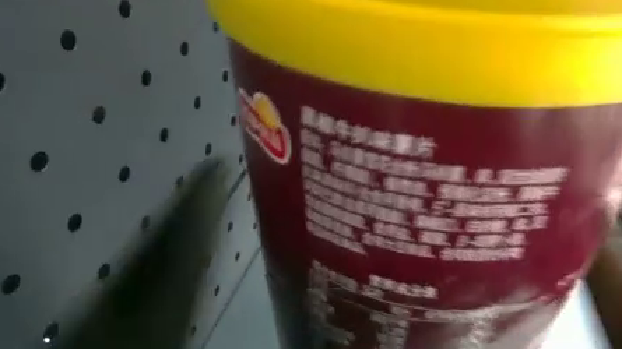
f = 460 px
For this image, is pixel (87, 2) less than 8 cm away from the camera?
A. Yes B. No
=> B.
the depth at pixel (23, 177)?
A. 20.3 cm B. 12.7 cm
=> B.
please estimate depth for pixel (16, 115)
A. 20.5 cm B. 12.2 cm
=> B.
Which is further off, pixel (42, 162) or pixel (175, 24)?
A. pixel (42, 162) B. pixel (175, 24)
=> B.
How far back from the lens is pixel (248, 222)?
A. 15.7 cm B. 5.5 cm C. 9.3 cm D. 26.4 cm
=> D.
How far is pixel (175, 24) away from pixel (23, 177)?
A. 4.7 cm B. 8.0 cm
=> B.
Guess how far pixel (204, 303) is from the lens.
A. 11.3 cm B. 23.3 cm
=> B.
